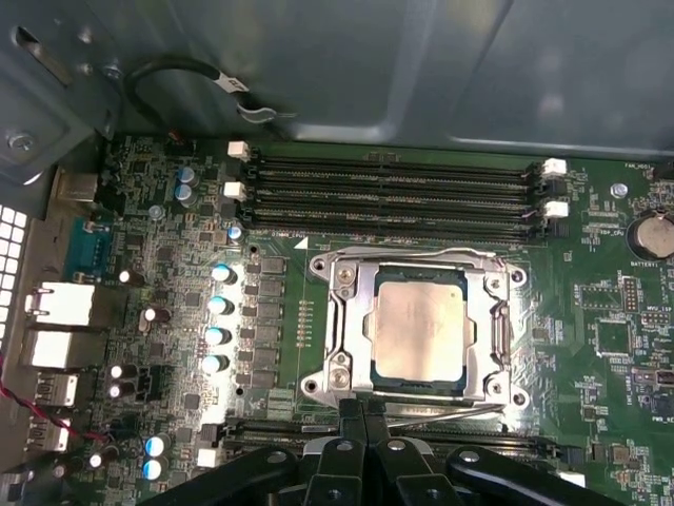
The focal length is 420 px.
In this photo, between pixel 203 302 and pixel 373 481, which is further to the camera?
pixel 203 302

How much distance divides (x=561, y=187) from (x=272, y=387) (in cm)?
15.8

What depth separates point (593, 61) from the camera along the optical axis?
14.4cm

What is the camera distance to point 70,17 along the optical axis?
0.135m

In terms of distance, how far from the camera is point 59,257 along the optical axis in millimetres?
183

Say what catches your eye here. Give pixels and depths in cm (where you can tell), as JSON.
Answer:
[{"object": "cpu cover", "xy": [487, 322], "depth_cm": 18.7}, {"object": "thin wire locking lever", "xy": [421, 256]}, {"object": "motherboard", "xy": [590, 211], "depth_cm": 20.4}]

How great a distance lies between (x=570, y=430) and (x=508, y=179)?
119 millimetres

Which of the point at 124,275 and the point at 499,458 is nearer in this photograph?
the point at 499,458

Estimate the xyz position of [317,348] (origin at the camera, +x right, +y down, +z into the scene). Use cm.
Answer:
(-0.8, 4.1, 19.2)

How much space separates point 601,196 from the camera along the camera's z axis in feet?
0.674

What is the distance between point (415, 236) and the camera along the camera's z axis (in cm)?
20.1

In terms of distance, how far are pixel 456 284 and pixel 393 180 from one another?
2.29 inches

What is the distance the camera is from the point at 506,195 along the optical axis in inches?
7.97

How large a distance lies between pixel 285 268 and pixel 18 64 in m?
0.121

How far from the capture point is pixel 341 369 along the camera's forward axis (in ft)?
0.606

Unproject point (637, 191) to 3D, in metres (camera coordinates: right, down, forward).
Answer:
(0.151, -0.033, 0.206)

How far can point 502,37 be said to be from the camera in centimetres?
13.5

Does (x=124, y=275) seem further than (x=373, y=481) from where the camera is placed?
Yes
